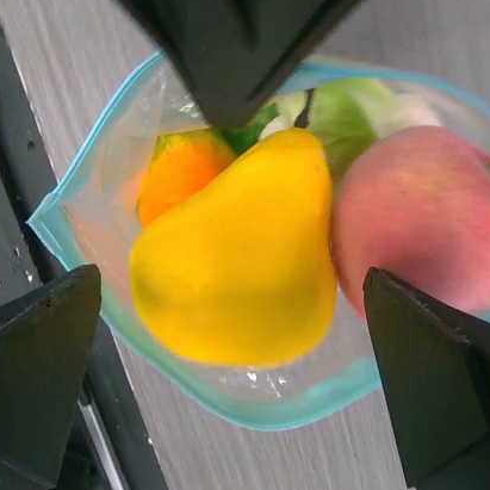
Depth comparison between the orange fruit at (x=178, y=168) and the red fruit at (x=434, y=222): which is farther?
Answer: The orange fruit.
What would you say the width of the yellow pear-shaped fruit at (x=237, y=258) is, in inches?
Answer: 2.7 in.
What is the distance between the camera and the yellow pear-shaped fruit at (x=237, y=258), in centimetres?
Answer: 14.7 cm.
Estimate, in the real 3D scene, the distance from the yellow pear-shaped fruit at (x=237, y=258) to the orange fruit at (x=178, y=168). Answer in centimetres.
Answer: 8.3 cm.
